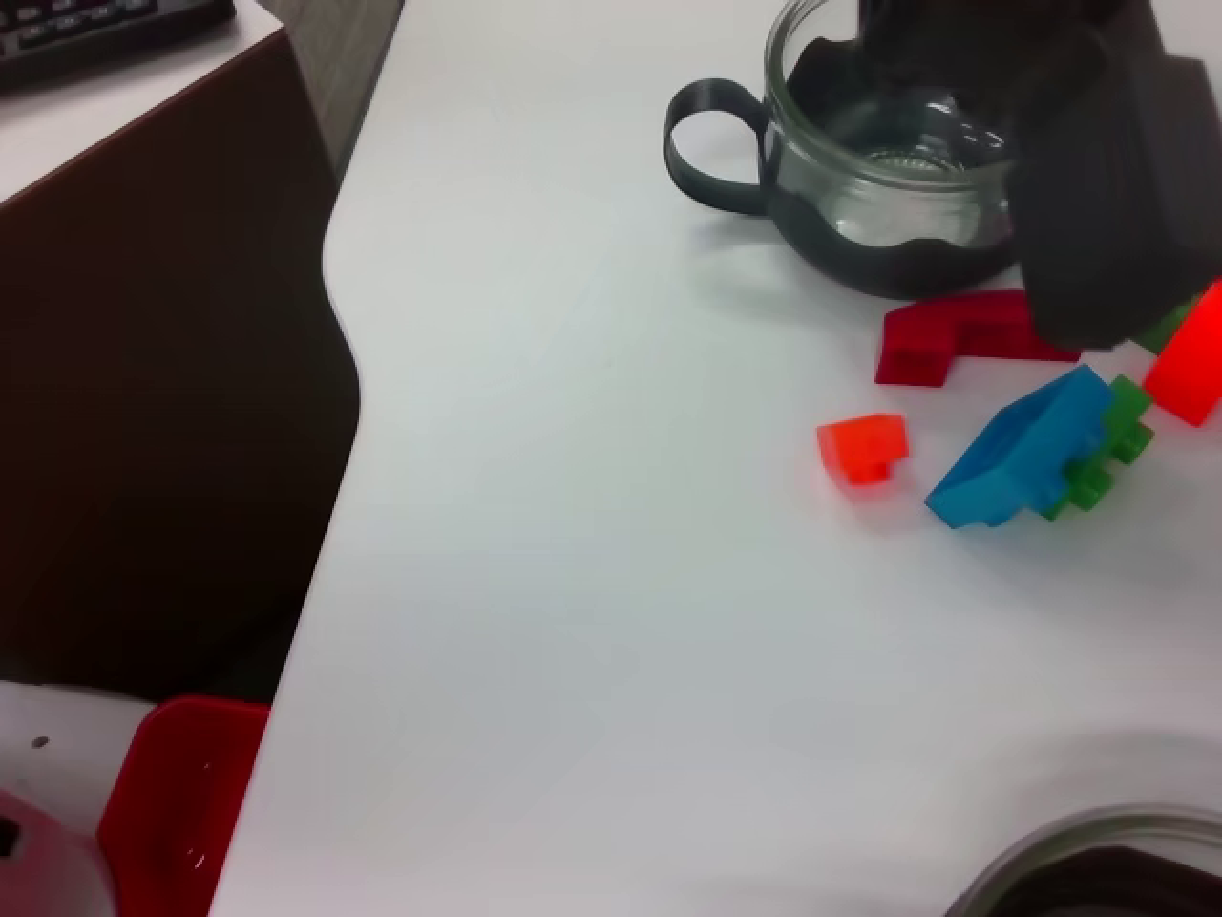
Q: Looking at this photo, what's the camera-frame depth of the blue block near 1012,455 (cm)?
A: 23.2 centimeters.
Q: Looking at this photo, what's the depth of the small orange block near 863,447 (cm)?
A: 25.1 centimeters.
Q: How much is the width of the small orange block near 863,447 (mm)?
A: 19 millimeters.
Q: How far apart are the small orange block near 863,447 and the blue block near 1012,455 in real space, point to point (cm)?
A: 3.2 centimeters.
